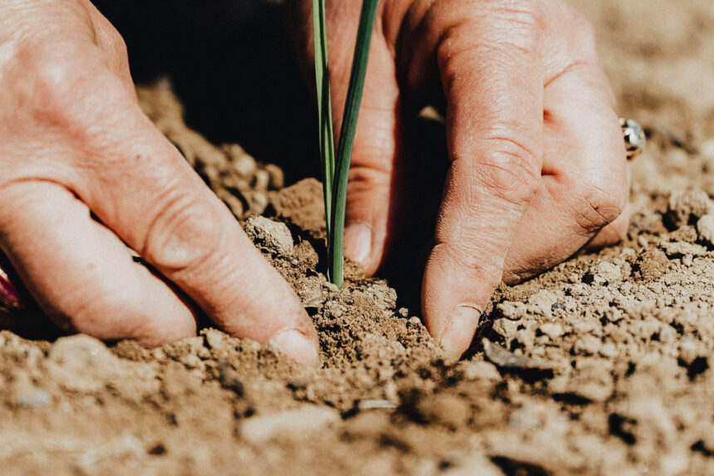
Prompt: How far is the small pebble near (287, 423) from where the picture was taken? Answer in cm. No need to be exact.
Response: 16 centimetres

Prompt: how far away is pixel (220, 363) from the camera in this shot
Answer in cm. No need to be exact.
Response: 19 centimetres

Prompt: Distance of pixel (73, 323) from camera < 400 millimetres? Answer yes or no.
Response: Yes

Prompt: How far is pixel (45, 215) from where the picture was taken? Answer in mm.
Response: 179 millimetres

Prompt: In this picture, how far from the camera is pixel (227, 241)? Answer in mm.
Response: 190 millimetres

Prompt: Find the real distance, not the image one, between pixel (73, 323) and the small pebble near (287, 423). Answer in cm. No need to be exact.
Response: 6 centimetres

